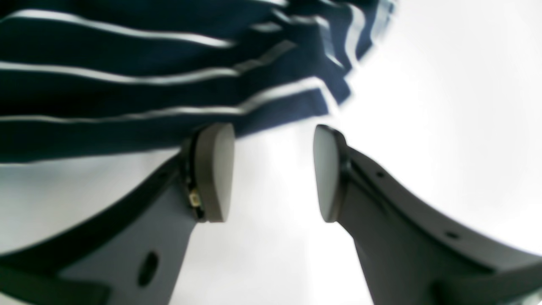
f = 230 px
Q: Of the two, the spot at pixel <455, 156> and the spot at pixel <382, 238>, which is closest to the camera?
A) the spot at pixel <382, 238>
B) the spot at pixel <455, 156>
A: A
Q: What is the depth value of the spot at pixel <177, 244>?
A) 0.233 metres
B) 0.395 metres
C) 0.081 metres
D) 0.137 metres
A: C
Q: Hey, which is nearer the camera, the spot at pixel <335, 186> or the spot at pixel <444, 135>?
A) the spot at pixel <335, 186>
B) the spot at pixel <444, 135>
A: A
Q: Checking: how far is the spot at pixel <511, 128> from my camera right now?
A) 0.218 metres
B) 0.454 metres
A: A
Q: What's the camera depth reading for the spot at pixel <356, 214>?
A) 0.173 metres
B) 0.080 metres
A: B
Q: The spot at pixel <177, 244> is how far from the spot at pixel <335, 186>?
A) 0.040 metres
B) 0.017 metres
C) 0.026 metres
D) 0.060 metres
A: D
Q: Can you estimate how far the spot at pixel <356, 214> is from the spot at pixel <382, 238> in m?
A: 0.014 metres
